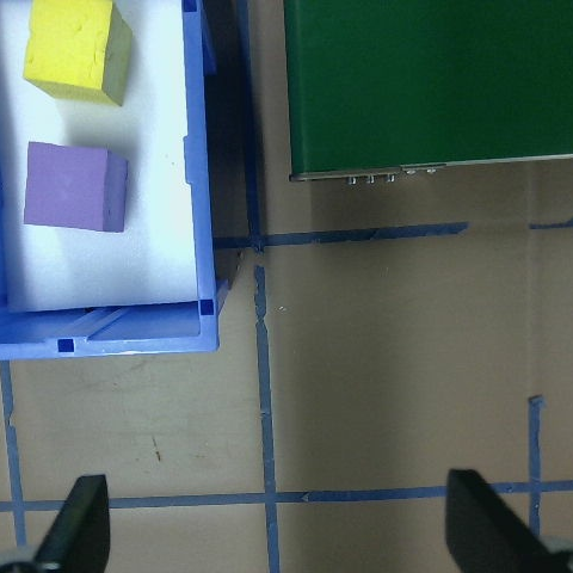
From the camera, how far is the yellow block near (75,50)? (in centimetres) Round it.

39 centimetres

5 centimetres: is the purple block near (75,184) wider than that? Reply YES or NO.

YES

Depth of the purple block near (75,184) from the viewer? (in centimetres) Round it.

41 centimetres

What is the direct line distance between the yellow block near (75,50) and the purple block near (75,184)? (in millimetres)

94 millimetres

